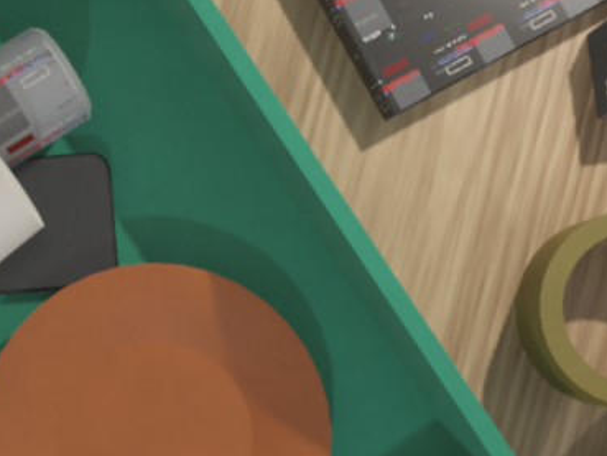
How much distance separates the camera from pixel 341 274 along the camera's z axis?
86.7cm

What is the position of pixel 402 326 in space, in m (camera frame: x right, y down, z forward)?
(0.047, 0.047, 0.803)

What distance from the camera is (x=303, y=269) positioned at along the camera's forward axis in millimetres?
865

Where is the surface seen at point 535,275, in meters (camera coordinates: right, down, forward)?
(0.117, 0.024, 0.854)

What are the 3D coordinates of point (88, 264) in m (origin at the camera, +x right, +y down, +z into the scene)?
(-0.109, 0.018, 0.843)

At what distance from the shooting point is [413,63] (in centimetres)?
86.0

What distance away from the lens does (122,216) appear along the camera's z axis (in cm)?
85.6

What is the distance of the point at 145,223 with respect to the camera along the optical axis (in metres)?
0.857

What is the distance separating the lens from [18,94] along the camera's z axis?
0.797m

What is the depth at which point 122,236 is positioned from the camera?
85.5 cm

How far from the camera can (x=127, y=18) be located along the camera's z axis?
866 millimetres

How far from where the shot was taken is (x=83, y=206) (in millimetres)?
846
